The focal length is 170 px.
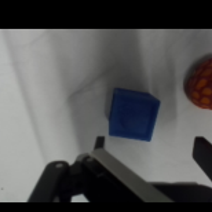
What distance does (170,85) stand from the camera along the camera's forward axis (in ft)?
0.81

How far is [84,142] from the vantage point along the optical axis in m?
0.27

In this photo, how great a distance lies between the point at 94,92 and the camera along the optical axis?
0.25 metres

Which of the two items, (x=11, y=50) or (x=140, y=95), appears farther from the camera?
(x=11, y=50)

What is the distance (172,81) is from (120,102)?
9.8 cm

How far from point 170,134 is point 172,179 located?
89 mm

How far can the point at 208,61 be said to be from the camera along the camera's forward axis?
0.22 meters

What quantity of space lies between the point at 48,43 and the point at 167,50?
16.4 centimetres

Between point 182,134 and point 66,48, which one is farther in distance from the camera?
point 182,134

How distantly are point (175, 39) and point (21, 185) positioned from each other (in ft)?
1.12

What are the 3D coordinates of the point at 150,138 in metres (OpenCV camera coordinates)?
(0.058, 0.042, 0.210)

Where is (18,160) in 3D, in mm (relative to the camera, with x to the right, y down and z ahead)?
(-145, 91, 281)

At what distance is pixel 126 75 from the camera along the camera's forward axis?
245mm

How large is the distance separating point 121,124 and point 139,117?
0.02m

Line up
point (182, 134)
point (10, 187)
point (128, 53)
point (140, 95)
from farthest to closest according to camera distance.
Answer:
1. point (10, 187)
2. point (182, 134)
3. point (128, 53)
4. point (140, 95)

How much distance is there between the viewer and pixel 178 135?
0.864 feet

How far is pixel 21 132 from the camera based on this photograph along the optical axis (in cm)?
27.0

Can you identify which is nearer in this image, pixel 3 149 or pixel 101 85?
pixel 101 85

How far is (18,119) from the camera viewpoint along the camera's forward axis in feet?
0.87

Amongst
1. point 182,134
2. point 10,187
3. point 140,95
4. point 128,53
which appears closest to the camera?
point 140,95

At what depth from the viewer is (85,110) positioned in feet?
0.85

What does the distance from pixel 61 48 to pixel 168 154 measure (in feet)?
0.77

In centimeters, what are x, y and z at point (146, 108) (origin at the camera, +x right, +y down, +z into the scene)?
(5.0, 0.3, 20.2)
